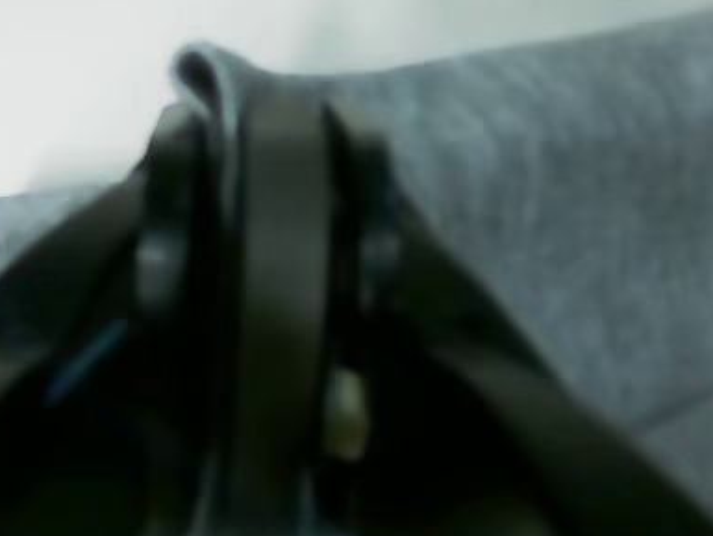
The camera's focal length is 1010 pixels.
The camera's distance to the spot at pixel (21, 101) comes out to 20.8 cm.
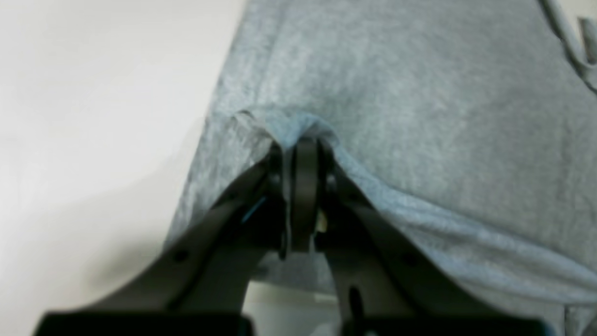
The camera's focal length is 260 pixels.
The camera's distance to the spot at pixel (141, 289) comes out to 5.4 cm.
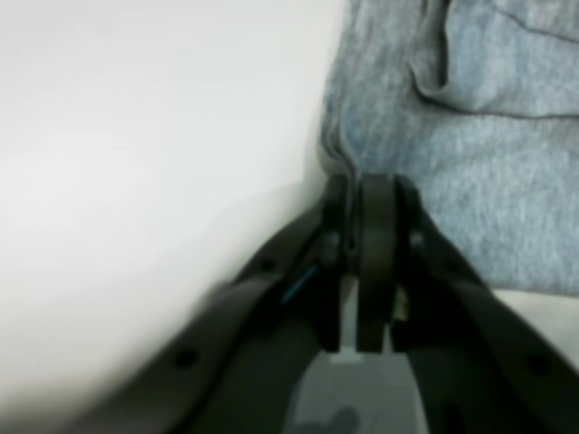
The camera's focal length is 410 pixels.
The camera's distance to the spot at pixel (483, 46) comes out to 13.3 cm.
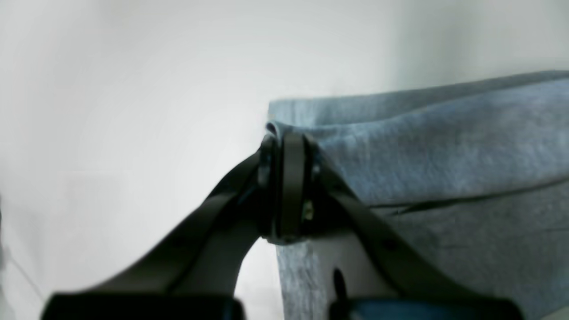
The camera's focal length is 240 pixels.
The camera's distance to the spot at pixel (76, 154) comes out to 26.0 cm.
